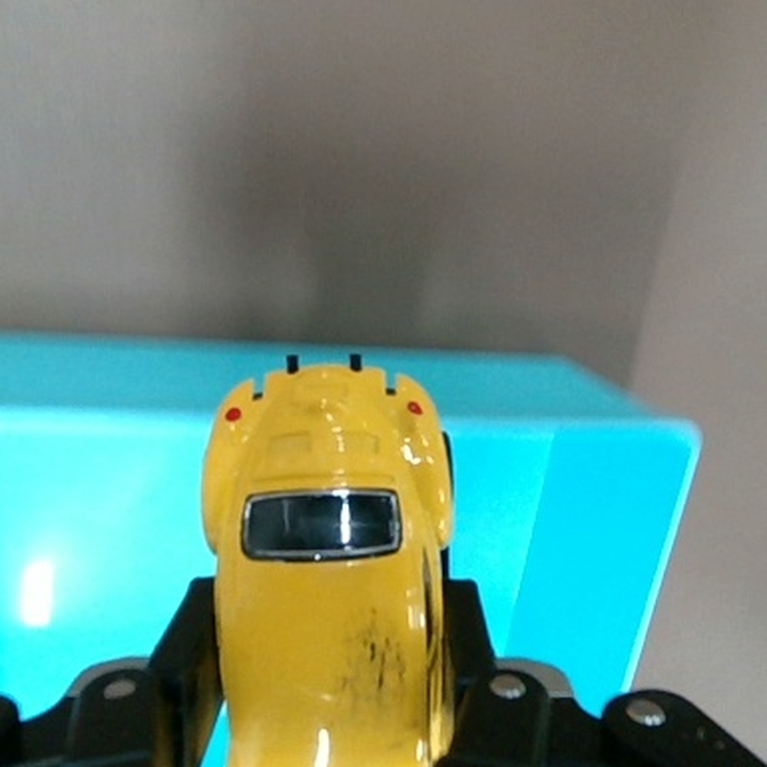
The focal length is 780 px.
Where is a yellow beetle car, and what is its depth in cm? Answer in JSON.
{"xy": [329, 600], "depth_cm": 12.5}
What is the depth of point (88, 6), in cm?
30.4
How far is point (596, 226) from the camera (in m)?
0.395
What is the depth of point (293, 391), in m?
0.146
